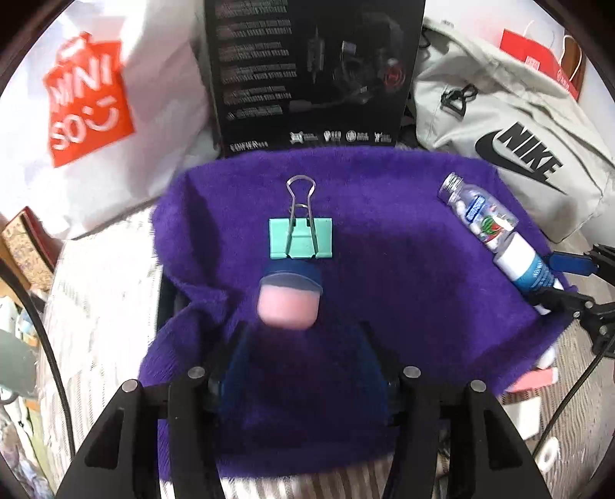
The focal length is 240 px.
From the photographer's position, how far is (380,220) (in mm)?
181

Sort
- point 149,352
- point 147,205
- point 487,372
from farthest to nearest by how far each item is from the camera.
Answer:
point 147,205, point 487,372, point 149,352

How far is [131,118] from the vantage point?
0.109m

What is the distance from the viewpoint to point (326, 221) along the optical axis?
152 millimetres

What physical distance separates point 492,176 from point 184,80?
1.062ft

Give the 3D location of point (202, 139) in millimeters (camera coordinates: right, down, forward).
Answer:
(-103, -129, 198)

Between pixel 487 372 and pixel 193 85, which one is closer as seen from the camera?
pixel 487 372

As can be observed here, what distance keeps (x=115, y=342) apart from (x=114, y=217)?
13.2 cm

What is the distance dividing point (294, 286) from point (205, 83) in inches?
7.89

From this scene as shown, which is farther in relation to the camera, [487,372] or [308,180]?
[308,180]

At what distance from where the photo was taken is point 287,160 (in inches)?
6.97

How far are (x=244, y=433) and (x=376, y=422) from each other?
0.231 ft

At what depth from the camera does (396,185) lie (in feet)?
0.659

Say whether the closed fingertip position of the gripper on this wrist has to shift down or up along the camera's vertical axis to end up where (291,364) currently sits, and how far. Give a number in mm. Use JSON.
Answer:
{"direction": "down", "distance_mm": 19}

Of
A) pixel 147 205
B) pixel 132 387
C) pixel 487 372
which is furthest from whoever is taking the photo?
pixel 147 205

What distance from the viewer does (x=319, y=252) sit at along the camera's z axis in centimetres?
15.6

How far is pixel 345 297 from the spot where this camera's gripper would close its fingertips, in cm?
3.3

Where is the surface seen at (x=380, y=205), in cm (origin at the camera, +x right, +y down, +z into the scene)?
(6.5, -5.2, 19.0)

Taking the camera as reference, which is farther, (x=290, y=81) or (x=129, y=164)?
(x=290, y=81)

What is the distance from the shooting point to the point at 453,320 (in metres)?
0.136

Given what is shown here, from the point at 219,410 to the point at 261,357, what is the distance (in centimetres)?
5.9

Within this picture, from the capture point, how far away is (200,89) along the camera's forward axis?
154 millimetres

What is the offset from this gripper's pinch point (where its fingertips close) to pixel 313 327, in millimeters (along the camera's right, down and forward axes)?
(5, 1, 3)

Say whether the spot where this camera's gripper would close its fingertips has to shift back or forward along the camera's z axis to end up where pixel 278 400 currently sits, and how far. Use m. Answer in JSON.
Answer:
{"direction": "back", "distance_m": 0.020}

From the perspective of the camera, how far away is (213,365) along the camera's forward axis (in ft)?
0.257

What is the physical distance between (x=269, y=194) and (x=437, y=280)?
0.479 feet

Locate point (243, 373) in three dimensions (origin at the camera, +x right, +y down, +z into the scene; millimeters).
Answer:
(-26, 46, 91)
